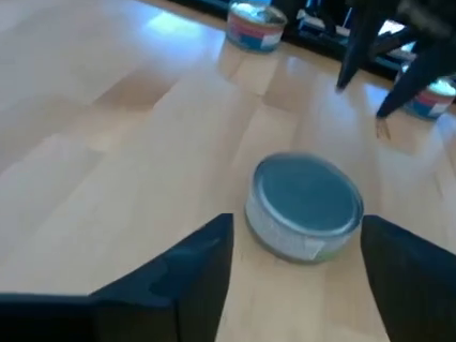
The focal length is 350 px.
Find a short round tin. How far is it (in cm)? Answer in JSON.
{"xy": [303, 207], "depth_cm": 24.4}
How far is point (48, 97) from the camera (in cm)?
30.7
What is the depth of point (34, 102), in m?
0.298
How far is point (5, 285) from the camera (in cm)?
18.7
